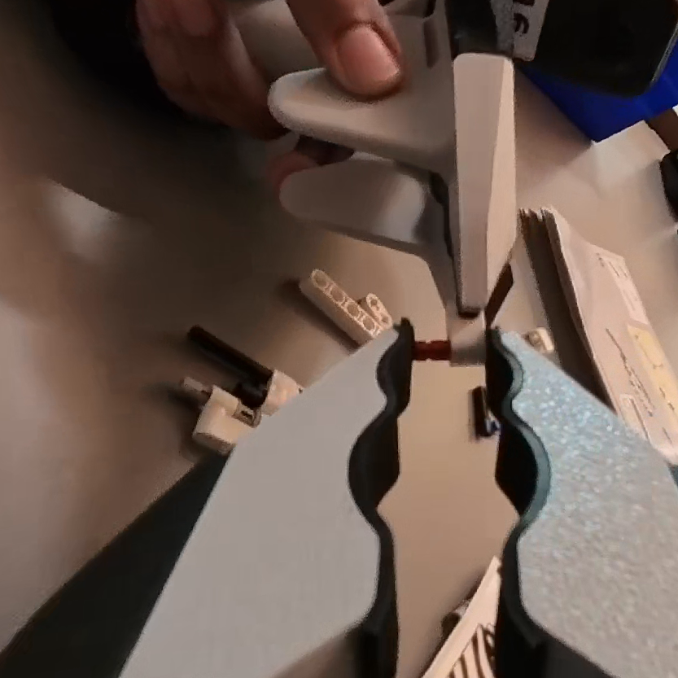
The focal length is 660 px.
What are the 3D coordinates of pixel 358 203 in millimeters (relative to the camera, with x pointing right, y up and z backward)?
(8, 37, -191)

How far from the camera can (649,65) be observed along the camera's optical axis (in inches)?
9.39

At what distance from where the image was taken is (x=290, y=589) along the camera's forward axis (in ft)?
0.242

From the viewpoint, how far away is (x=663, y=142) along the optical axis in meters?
0.765

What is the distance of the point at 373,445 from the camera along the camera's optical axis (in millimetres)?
98

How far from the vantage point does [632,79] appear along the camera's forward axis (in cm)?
24.3

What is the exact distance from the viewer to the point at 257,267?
23.1cm

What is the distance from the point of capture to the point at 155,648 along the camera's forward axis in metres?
0.070

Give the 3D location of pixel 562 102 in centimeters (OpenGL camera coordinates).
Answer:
(18.3, 18.5, -51.5)

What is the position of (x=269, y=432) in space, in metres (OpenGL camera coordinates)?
(-0.009, -0.015, -0.101)

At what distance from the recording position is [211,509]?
8.7 cm

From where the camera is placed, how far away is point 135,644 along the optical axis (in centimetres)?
7.1
